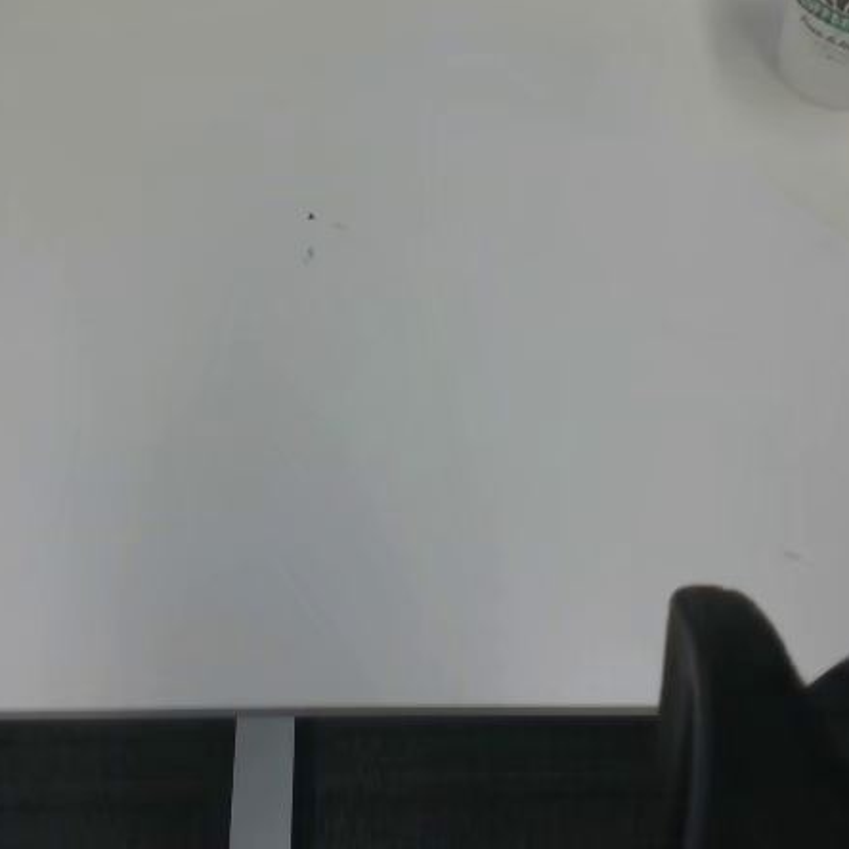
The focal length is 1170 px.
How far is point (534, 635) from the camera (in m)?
0.482
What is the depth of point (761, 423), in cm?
52.4
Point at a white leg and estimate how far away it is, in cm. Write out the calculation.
Location: (262, 781)
Endpoints: (233, 782), (290, 783)
Size in the image = √((290 - 233)² + (783 - 782)²) = 57 px
Actual size ≈ 6.0 cm
Depth = focal length × actual size / size in the image = 1170 × 6.0 / 57 = 123.2 cm
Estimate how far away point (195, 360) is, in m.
0.538
